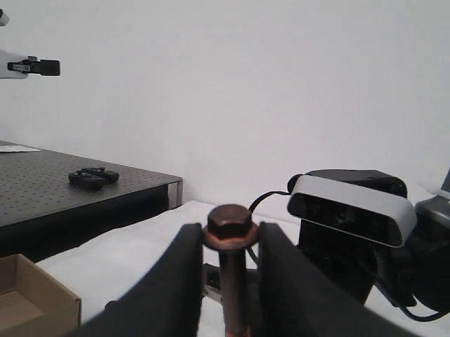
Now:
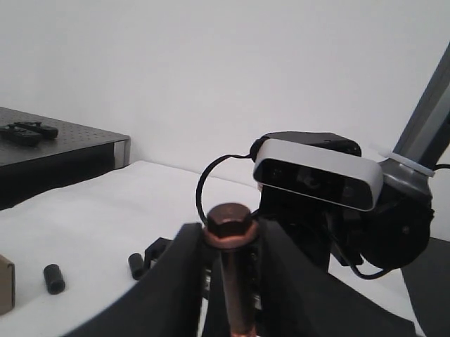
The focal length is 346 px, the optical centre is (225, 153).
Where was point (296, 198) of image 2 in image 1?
[336, 236]
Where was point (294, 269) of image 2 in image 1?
on the gripper
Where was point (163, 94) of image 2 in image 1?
[212, 136]
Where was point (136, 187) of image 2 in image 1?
hidden
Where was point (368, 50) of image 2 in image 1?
[415, 83]
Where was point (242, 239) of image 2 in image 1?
moved
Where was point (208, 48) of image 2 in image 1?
[253, 92]
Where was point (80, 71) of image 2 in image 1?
[138, 120]
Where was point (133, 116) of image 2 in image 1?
[185, 159]
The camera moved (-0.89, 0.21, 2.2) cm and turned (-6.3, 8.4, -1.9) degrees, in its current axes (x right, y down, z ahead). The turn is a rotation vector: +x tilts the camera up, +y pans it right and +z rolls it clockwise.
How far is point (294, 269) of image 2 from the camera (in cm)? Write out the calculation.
Match in image 1: it moves with the camera, so can't triangulate
Depth by eye ≈ 8.4 cm
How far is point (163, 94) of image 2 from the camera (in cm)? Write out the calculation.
Match in image 1: (212, 136)
Lens distortion: small
With the camera's turn undone = (212, 136) rotated by (6.3, -8.4, 1.9) degrees = (161, 96)
Shift in x = 161 - 163 = -2 px, too small to triangulate
Depth by eye ≈ 86.4 cm
